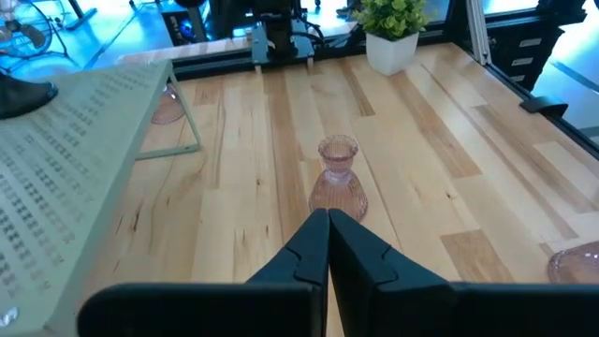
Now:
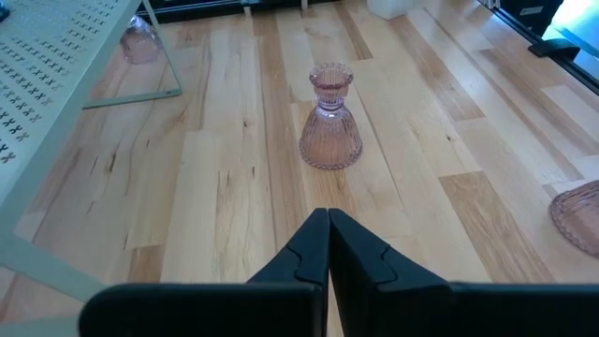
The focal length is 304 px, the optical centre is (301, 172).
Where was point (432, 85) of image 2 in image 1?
[432, 142]
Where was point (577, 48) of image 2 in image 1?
[565, 104]
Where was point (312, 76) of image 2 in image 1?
[320, 148]
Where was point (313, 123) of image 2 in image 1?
[321, 184]
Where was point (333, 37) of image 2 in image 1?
[338, 94]
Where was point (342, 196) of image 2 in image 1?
hidden
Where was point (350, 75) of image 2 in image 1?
[355, 147]
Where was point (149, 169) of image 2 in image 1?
[170, 228]
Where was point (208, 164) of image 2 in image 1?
[224, 222]
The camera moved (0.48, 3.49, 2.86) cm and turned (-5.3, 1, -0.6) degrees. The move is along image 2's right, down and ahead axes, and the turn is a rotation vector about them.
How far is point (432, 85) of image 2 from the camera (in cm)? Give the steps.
Same point in image 1: (432, 142)
Lens distortion: small
With the camera's turn undone = (432, 142) rotated by (5.3, -1, 0.6) degrees = (428, 115)
Shift in y = 115 − 85 = 30 px
Pixels from centre = 115 − 172 = -57 px
Depth = (focal length × move down − pixels from centre × move ahead) / shift = (304 × 3.49 − (-57) × 2.86) / 30 = (1060.96 − (-163.02)) / 30 = 1223.98 / 30 = 40.8 cm
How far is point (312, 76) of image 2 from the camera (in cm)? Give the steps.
Same point in image 1: (320, 148)
Lens distortion: small
With the camera's turn undone = (320, 148) rotated by (5.3, -1, 0.6) degrees = (315, 120)
Shift in y = 120 − 76 = 44 px
Pixels from centre = 120 − 172 = -52 px
Depth = (focal length × move down − pixels from centre × move ahead) / shift = (304 × 3.49 − (-52) × 2.86) / 44 = (1060.96 − (-148.72)) / 44 = 1209.68 / 44 = 27.5 cm
